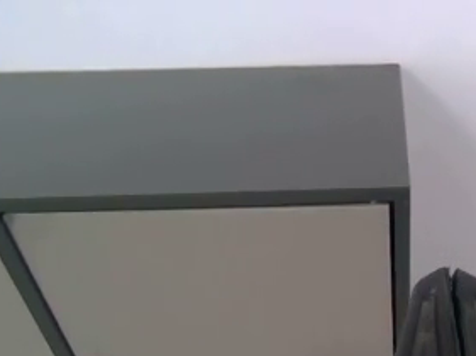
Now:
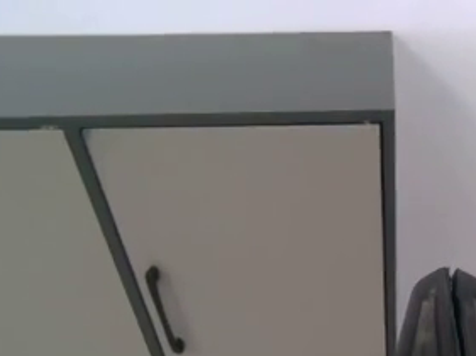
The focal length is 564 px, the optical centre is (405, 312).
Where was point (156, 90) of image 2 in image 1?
[104, 155]
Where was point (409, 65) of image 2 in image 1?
[416, 96]
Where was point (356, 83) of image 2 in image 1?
[358, 143]
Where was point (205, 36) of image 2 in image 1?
[177, 73]
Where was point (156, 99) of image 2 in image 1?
[101, 169]
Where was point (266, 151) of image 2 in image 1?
[243, 238]
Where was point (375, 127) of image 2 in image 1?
[384, 207]
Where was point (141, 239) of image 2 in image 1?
[90, 339]
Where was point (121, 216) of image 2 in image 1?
[62, 313]
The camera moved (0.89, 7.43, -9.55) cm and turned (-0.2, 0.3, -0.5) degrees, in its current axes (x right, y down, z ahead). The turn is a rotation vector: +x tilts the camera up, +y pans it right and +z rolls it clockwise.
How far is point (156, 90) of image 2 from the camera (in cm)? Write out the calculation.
In image 1: (104, 155)
Lens distortion: small
Without the rotation = (104, 155) rotated by (0.2, -0.3, 0.5) degrees = (101, 150)
Disparity in y = 150 - 90 = 60 px
Pixels from centre = 150 - 312 = -162 px
Depth = (focal length · move down - pixels from centre · move ahead) / disparity = (564 · 7.43 - (-162) · (-9.55)) / 60 = (4190.52 - 1547.1) / 60 = 2643.42 / 60 = 44.1 cm
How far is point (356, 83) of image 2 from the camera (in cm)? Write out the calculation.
In image 1: (358, 143)
Lens distortion: small
Without the rotation = (358, 143) rotated by (0.2, -0.3, 0.5) degrees = (356, 140)
Disparity in y = 140 - 83 = 57 px
Pixels from centre = 140 - 312 = -172 px
Depth = (focal length · move down - pixels from centre · move ahead) / disparity = (564 · 7.43 - (-172) · (-9.55)) / 57 = (4190.52 - 1642.6) / 57 = 2547.92 / 57 = 44.7 cm
